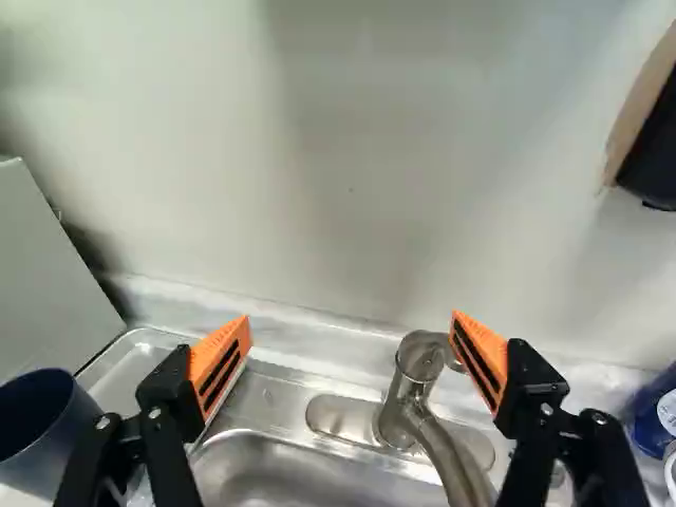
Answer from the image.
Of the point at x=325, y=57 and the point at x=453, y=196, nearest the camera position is the point at x=325, y=57.
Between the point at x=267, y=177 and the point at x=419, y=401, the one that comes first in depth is the point at x=419, y=401.
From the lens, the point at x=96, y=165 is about 34.6 centimeters away.
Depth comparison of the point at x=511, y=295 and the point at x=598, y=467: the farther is the point at x=511, y=295.
